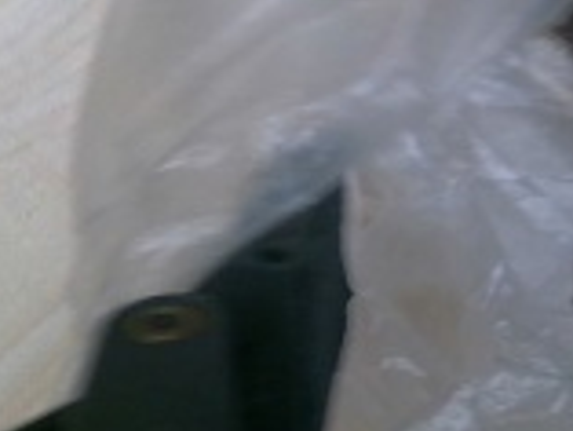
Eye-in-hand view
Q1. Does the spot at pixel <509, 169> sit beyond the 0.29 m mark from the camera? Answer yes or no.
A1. No

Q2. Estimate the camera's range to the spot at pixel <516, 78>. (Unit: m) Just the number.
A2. 0.156

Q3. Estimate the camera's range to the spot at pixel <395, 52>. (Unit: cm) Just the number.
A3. 16.0

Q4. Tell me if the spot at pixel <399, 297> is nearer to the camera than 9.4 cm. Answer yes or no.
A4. No

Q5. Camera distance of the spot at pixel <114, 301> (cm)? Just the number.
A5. 16.4

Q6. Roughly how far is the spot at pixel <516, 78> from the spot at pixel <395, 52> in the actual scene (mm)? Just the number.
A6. 25

